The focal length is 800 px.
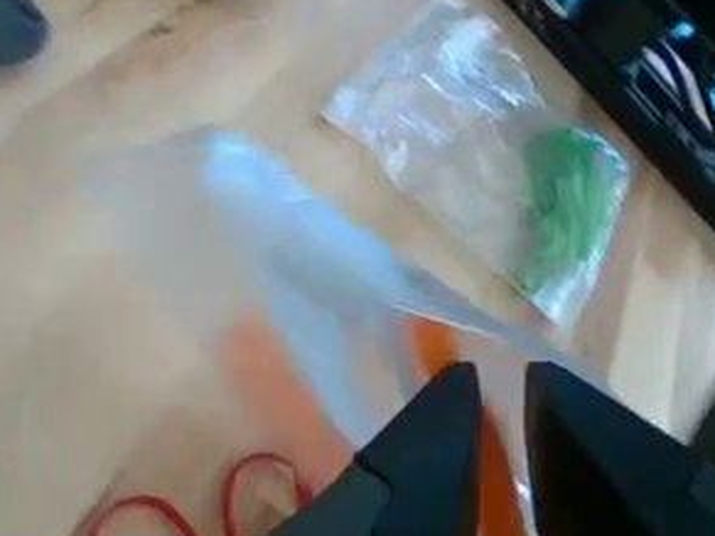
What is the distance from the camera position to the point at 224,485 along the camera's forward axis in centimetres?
24.7

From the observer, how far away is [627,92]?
0.52 meters

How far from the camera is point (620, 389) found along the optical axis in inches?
15.51

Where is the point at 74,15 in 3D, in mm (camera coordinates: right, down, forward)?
(-101, -91, 296)

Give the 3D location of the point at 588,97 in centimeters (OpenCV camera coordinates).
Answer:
(15.5, -11.4, 51.9)

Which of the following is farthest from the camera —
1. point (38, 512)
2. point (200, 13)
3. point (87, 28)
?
point (200, 13)

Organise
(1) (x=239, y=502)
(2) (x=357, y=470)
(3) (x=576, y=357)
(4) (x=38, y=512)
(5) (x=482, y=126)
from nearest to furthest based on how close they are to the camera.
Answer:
(2) (x=357, y=470), (4) (x=38, y=512), (1) (x=239, y=502), (3) (x=576, y=357), (5) (x=482, y=126)

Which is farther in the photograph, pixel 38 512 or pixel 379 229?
pixel 379 229

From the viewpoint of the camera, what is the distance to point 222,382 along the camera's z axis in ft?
0.86

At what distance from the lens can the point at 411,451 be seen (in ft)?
0.25

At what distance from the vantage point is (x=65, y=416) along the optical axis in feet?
0.75

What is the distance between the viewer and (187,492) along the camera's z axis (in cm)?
24.0

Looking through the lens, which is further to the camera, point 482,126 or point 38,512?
point 482,126

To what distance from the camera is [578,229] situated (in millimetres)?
407

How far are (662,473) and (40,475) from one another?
0.19 meters

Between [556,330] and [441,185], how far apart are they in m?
0.09

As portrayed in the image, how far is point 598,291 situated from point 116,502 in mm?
282

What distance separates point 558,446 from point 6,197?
0.692 feet

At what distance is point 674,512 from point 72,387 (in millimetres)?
202

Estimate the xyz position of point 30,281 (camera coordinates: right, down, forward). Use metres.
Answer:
(-0.094, 0.004, 0.241)

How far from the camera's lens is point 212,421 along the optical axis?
0.26 metres

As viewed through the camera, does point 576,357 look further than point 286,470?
Yes
